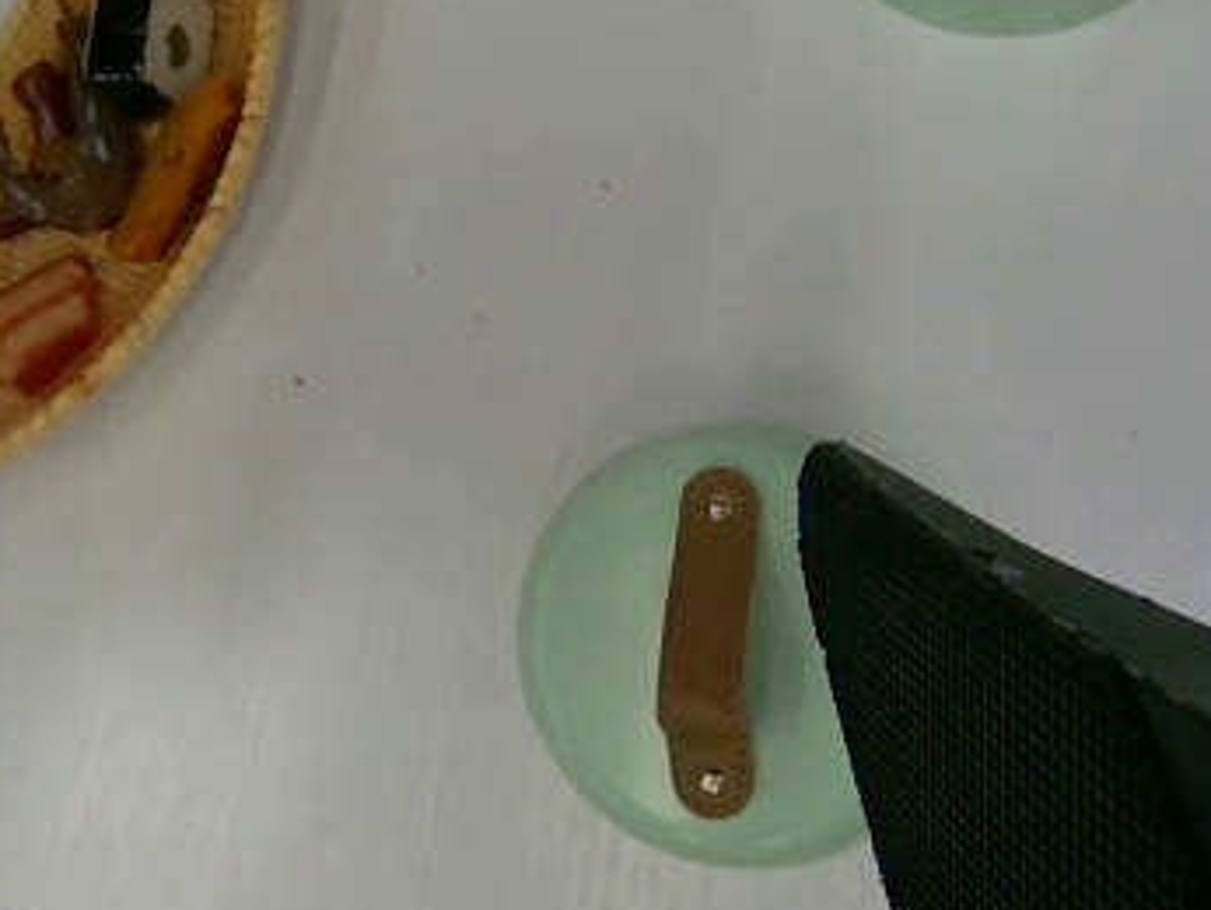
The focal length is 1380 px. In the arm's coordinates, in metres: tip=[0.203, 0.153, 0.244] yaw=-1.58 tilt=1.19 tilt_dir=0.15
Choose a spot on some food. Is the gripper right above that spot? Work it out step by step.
Food: pixel (194, 138)
Where the gripper would land: (679, 580)
Gap right in the picture ~ -0.134 m
Gap up in the picture ~ 0.129 m
Picture right, in the arm's axes = (cos(yaw), sin(yaw)) = (cos(-1.58), sin(-1.58)) = (-0.009, -1.000)
Picture up, in the arm's axes = (-sin(yaw), cos(yaw)) = (1.000, -0.009)
Move = gap right * picture right + gap up * picture up = -0.134 * (-0.009, -1.000) + 0.129 * (1.000, -0.009) = (0.130, 0.133) m
New position = tip + move = (0.203, 0.153) + (0.130, 0.133) = (0.333, 0.286) m
Distance to move = sqrt(0.130**2 + 0.133**2) = 0.186 m
Lined up (within 0.02 m)? 0.186 >= 0.02, so no
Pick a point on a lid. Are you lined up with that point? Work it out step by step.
Lid: pixel (593, 603)
Where the gripper would land: (679, 580)
Gap right in the picture ~ -0.023 m
Gap up in the picture ~ -0.004 m
Picture right, in the arm's axes = (cos(yaw), sin(yaw)) = (cos(-1.58), sin(-1.58)) = (-0.009, -1.000)
Picture up, in the arm's axes = (-sin(yaw), cos(yaw)) = (1.000, -0.009)
Move = gap right * picture right + gap up * picture up = -0.023 * (-0.009, -1.000) + (-0.004) * (1.000, -0.009) = (-0.004, 0.023) m
New position = tip + move = (0.203, 0.153) + (-0.004, 0.023) = (0.199, 0.176) m
Distance to move = sqrt((-0.004)**2 + 0.023**2) = 0.023 m
Lined up (within 0.02 m)? 0.023 >= 0.02, so no
